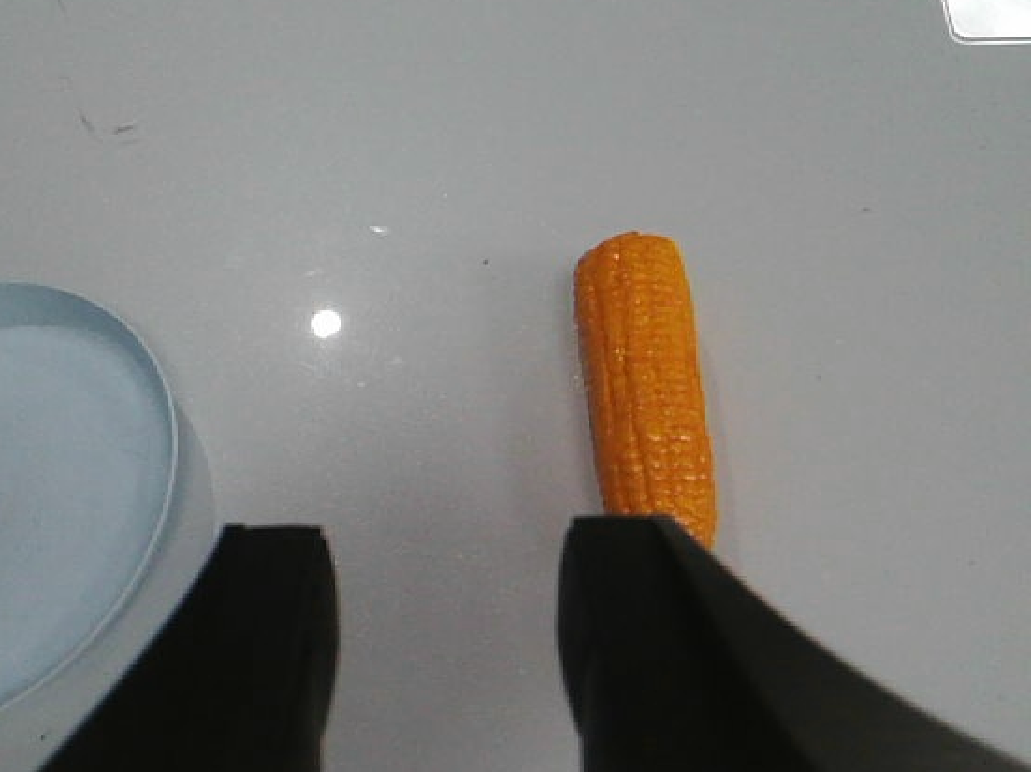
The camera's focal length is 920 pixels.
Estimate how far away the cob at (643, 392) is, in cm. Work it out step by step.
Actual size: about 4.0 cm
Opposite edges: (587, 400), (702, 385)
Size in pixels = sqrt((702 - 587)^2 + (400 - 385)^2) = 116 px
Depth = focal length * actual size / size in pixels = 920 * 4.0 / 116 = 31.7 cm
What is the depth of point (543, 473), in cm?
35.5
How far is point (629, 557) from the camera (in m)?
0.103
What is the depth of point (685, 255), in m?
0.395
